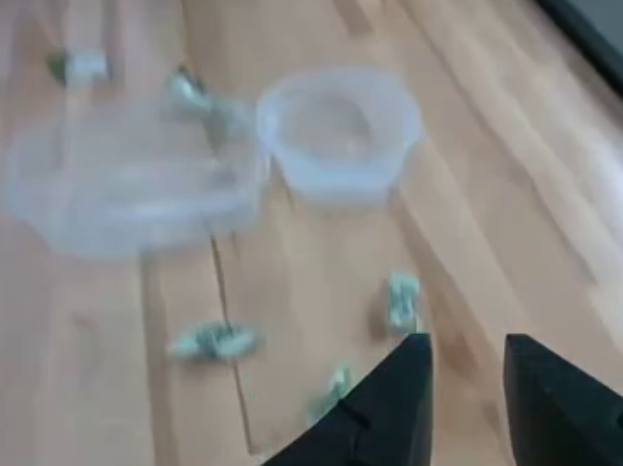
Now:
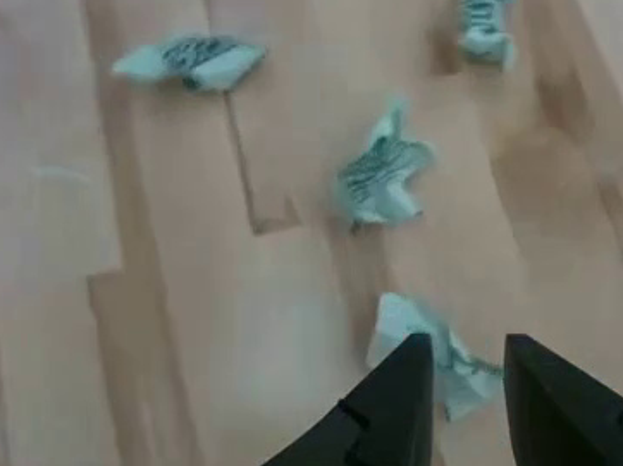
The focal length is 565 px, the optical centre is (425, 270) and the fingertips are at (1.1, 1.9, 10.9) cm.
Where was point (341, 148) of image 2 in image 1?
[311, 394]
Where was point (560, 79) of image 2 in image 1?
[453, 341]
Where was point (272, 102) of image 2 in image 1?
[266, 367]
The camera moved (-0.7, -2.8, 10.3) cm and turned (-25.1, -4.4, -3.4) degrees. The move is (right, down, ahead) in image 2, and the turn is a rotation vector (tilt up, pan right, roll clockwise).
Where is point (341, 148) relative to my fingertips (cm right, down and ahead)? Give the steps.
Same point in image 1: (311, 394)
Lens distortion: small
Corrected for the turn = (311, 394) rotated by (25.1, 4.4, 3.4) degrees = (356, 137)
Parallax in x = 356 − 341 = 15 px
Pixels from centre = 356 − 425 = -69 px
Depth = (focal length × move right − pixels from centre × move ahead) / parallax = (565 × (-0.7) − (-69) × 10.3) / 15 = (-395.5 − (-710.7)) / 15 = 315.2 / 15 = 21.0 cm
Right of the camera = (x − centre x) × depth / focal length = (341 − 425) × 21.0 / 565 = -3.1 cm
Down from the camera = (y − centre y) × depth / focal length = (148 − 270) × 21.0 / 565 = -4.5 cm
From the fingertips = (right, down, depth) − fingertips = (-3.1, -4.5, 21.0) − (1.1, 1.9, 10.9) = (-4.2, -6.4, 10.1) cm
Would closing now pinch that exact spot? no
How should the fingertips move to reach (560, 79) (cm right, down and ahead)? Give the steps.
Same point in image 1: (453, 341)
Lens distortion: small
Corrected for the turn = (453, 341) rotated by (25.1, 4.4, 3.4) degrees = (503, 90)
Parallax in x = 503 − 560 = -57 px
Pixels from centre = 503 − 425 = 78 px
Depth = (focal length × move right − pixels from centre × move ahead) / parallax = (565 × (-0.7) − 78 × 10.3) / (-57) = (-395.5 − 803.4) / (-57) = -1198.9 / (-57) = 21.0 cm
Right of the camera = (x − centre x) × depth / focal length = (560 − 425) × 21.0 / 565 = 5.0 cm
Down from the camera = (y − centre y) × depth / focal length = (79 − 270) × 21.0 / 565 = -7.1 cm
From the fingertips = (right, down, depth) − fingertips = (5.0, -7.1, 21.0) − (1.1, 1.9, 10.9) = (3.9, -9.0, 10.1) cm
Would closing now pinch that exact spot? no
